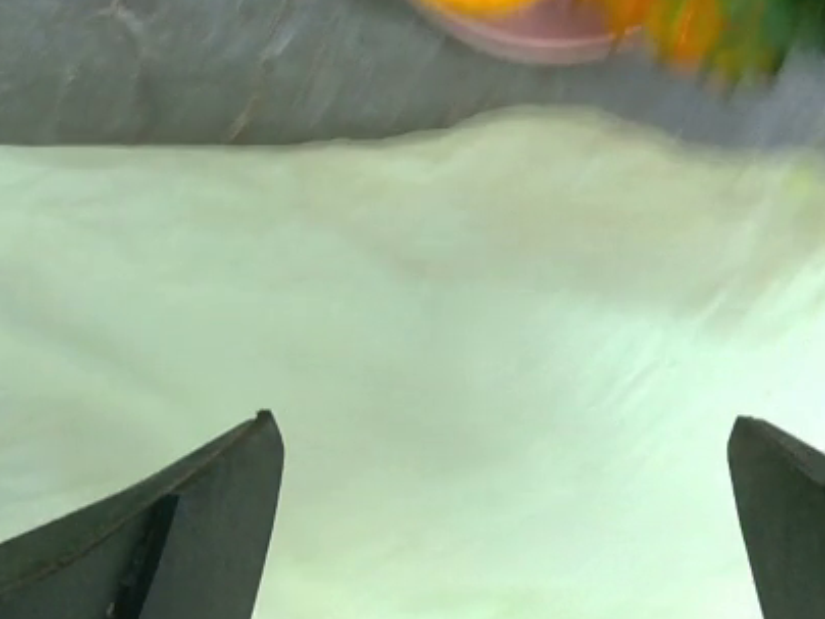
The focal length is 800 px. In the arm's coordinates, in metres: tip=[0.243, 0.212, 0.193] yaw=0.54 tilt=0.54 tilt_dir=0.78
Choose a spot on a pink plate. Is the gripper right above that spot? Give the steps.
Pink plate: at (552, 33)
Where the gripper would land: (314, 180)
Gap right in the image ≈ 0.109 m
Gap up in the image ≈ -0.001 m
Image right, in the arm's axes = (cos(yaw), sin(yaw)) = (cos(0.54), sin(0.54)) = (0.858, 0.514)
Image up, in the arm's axes = (-sin(yaw), cos(yaw)) = (-0.514, 0.858)
Move = gap right × image right + gap up × image up = 0.109 × (0.858, 0.514) + (-0.001) × (-0.514, 0.858) = (0.094, 0.055) m
Goal = tip + move = (0.243, 0.212) + (0.094, 0.055) = (0.337, 0.267) m
Length of the move = √(0.094² + 0.055²) = 0.109 m
Lined up (within 0.02 m)? 0.109 ≥ 0.02, so no
